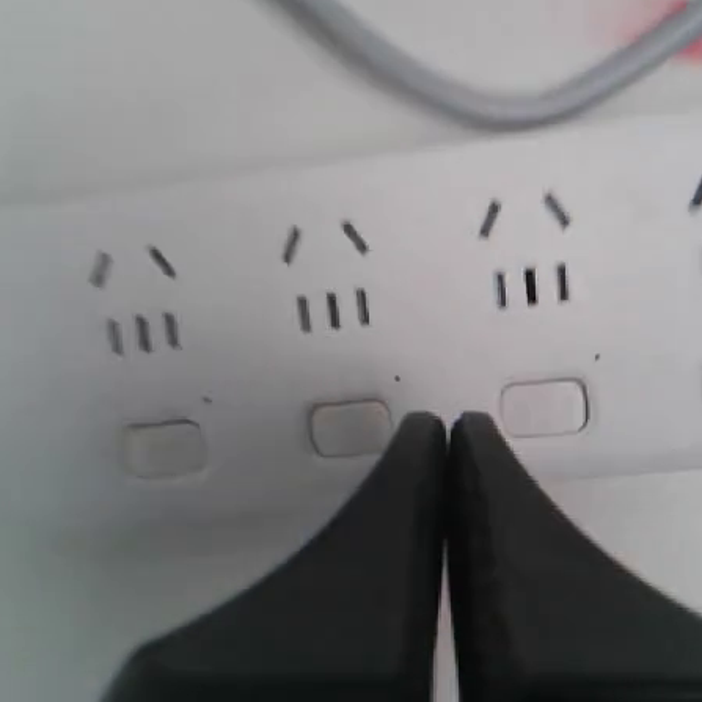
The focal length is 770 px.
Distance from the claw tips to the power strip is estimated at 8 centimeters.
